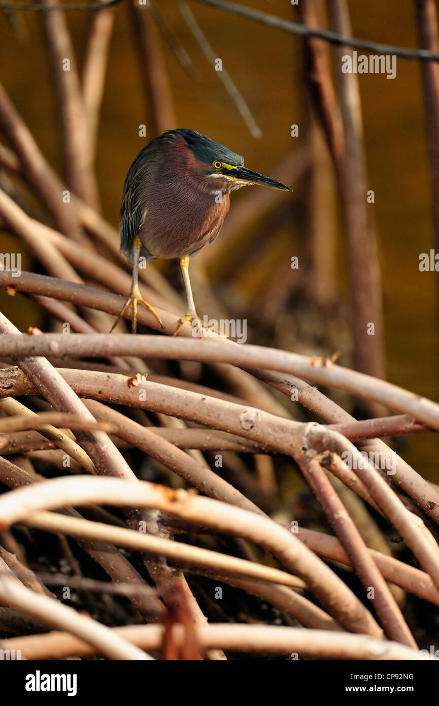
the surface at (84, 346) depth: 702 mm
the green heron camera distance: 865 mm
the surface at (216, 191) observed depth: 860 mm
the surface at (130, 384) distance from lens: 839 mm
